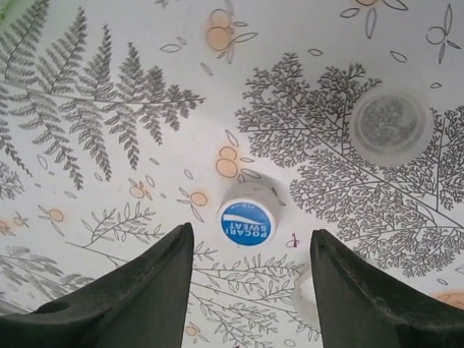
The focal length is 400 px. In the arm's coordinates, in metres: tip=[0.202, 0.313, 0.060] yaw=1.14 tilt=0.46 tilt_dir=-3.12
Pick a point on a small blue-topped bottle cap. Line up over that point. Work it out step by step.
Small blue-topped bottle cap: at (248, 221)
Spot straight below the gripper: (275, 180)
Offset right in the image: about -0.009 m
Offset up in the image: about -0.015 m
Image right, in the arm's axes = (cos(yaw), sin(yaw)) = (cos(1.14), sin(1.14)) = (0.418, 0.909)
Image up, in the arm's axes = (-sin(yaw), cos(yaw)) = (-0.909, 0.418)
Move = offset right * image right + offset up * image up = -0.009 * (0.418, 0.909) + (-0.015) * (-0.909, 0.418) = (0.010, -0.014) m
Goal = tip + move = (0.202, 0.313) + (0.010, -0.014) = (0.212, 0.299) m
Distance to move = sqrt(0.010^2 + (-0.014)^2) = 0.017 m
Lined up before moving (within 0.02 m)? 0.017 < 0.02, so yes
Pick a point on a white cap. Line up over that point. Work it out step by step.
White cap: at (390, 126)
Spot straight below the gripper: (275, 180)
Offset right in the image: about 0.050 m
Offset up in the image: about 0.031 m
Image right, in the arm's axes = (cos(yaw), sin(yaw)) = (cos(1.14), sin(1.14)) = (0.418, 0.909)
Image up, in the arm's axes = (-sin(yaw), cos(yaw)) = (-0.909, 0.418)
Move = offset right * image right + offset up * image up = 0.050 * (0.418, 0.909) + 0.031 * (-0.909, 0.418) = (-0.007, 0.058) m
Goal = tip + move = (0.202, 0.313) + (-0.007, 0.058) = (0.195, 0.371) m
Distance to move = sqrt((-0.007)^2 + 0.058^2) = 0.058 m
Lined up before moving (within 0.02 m)? 0.058 >= 0.02, so no
